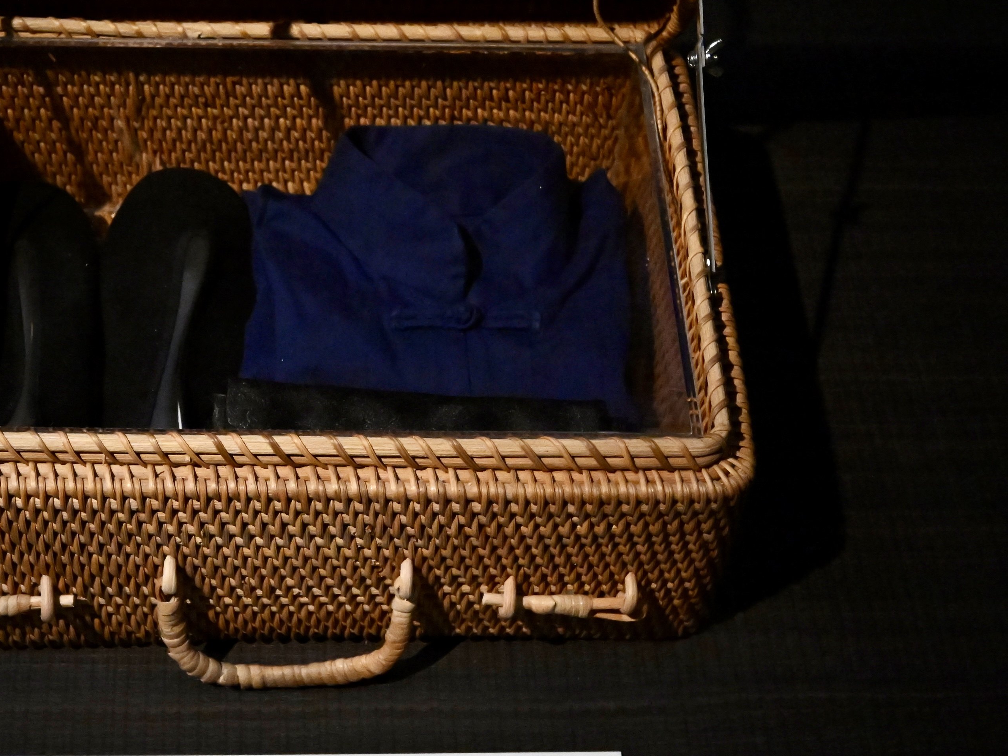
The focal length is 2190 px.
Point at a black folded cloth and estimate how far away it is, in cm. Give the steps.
Location: (396, 410)
Edge pixels: (212, 407), (608, 419)
Size in the image = sqrt((608 - 212)^2 + (419 - 407)^2) = 396 px
Real size: about 18.1 cm
Depth = focal length * real size / size in the image = 2190 * 18.1 / 396 = 100.1 cm
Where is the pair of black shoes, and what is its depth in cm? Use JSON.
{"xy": [94, 308], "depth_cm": 111.2}
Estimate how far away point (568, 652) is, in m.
1.040
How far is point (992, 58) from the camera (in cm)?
127.8
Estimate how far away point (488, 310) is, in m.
1.076
